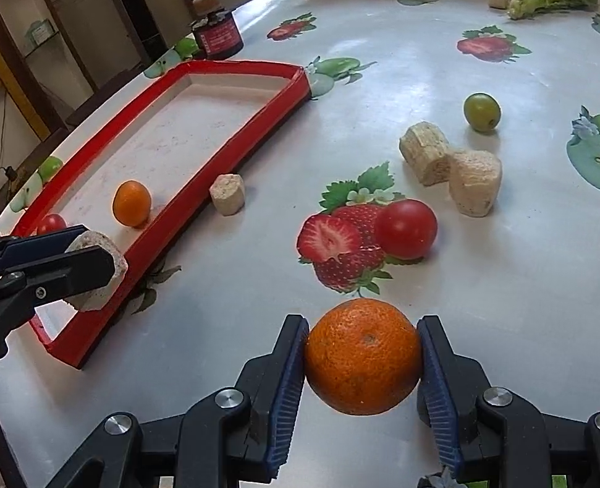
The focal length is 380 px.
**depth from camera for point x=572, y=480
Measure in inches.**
2.2 inches

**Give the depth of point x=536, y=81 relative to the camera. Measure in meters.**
0.254 meters

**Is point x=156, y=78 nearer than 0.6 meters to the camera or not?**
yes

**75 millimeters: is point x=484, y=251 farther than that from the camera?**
yes

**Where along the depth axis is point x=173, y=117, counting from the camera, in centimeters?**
38.2 centimeters

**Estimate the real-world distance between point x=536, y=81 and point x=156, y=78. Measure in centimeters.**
46.0 centimeters

